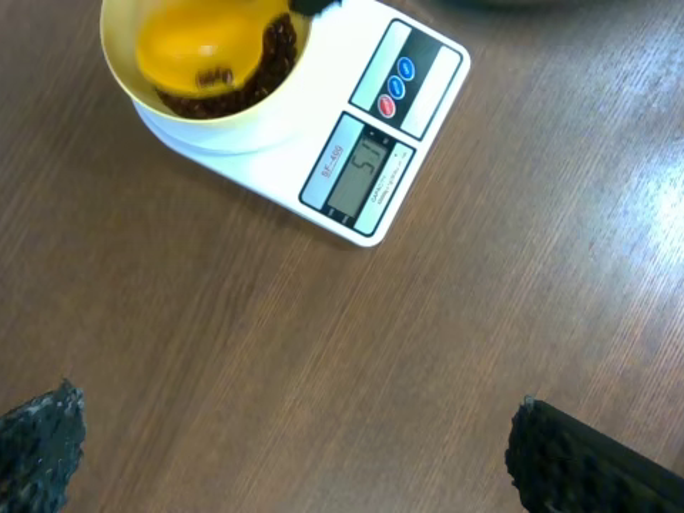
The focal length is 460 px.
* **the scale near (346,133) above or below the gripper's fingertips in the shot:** Above
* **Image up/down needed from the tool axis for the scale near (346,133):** Up
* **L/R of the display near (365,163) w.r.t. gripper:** Right
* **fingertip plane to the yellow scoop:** 20.7 centimetres
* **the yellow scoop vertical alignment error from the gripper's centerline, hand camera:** Up 7.1 centimetres
